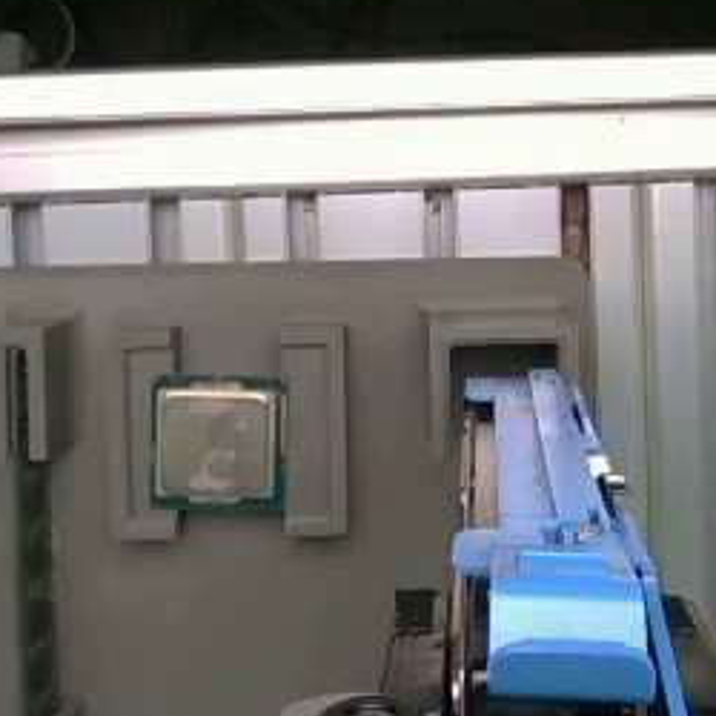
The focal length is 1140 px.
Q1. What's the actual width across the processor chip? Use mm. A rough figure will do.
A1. Close to 35 mm.

